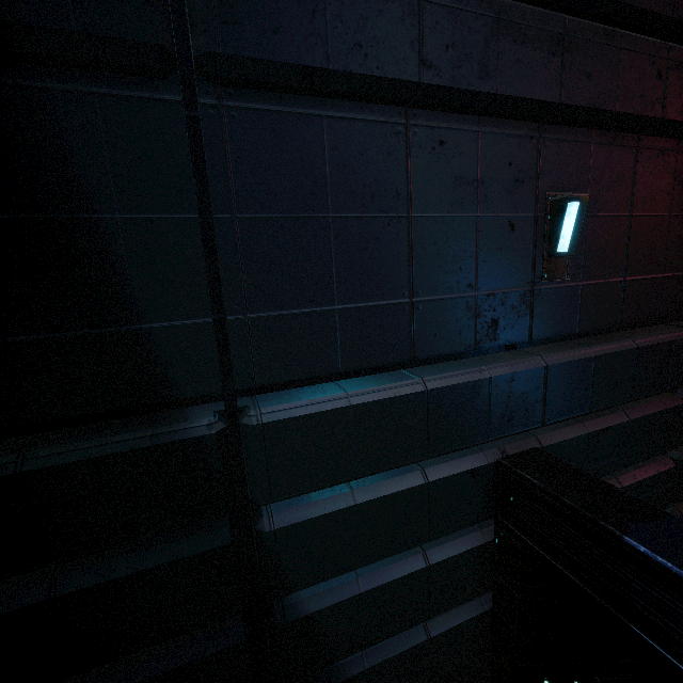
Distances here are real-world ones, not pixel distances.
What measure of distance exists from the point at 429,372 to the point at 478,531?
199 cm

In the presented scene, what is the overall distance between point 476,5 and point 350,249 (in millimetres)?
2132

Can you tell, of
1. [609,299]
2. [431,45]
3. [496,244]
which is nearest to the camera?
[431,45]

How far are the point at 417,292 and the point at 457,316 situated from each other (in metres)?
0.52

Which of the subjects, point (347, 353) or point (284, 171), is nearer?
point (284, 171)

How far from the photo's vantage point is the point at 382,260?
3010 mm

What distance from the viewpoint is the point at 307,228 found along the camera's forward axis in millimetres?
2736

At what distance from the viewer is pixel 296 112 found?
101 inches

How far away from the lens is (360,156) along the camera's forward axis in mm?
2789

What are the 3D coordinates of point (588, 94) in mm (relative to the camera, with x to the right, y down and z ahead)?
(2346, -2346, 3242)

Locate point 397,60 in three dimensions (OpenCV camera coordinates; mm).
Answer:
(419, -2105, 2557)

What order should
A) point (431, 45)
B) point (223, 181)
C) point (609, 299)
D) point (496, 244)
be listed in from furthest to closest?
point (609, 299) → point (496, 244) → point (431, 45) → point (223, 181)

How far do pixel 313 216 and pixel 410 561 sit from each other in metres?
3.47

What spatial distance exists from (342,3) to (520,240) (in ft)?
8.28

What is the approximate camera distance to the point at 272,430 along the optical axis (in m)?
2.68

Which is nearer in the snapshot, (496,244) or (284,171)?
(284,171)

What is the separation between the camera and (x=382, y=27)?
248 cm

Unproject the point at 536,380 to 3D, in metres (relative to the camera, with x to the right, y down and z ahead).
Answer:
(2.07, 0.41, 3.62)

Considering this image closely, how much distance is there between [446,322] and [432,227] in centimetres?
91

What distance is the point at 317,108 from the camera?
8.58 ft

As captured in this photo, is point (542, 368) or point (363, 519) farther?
point (542, 368)

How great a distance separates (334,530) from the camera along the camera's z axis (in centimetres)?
304

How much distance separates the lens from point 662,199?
13.7ft
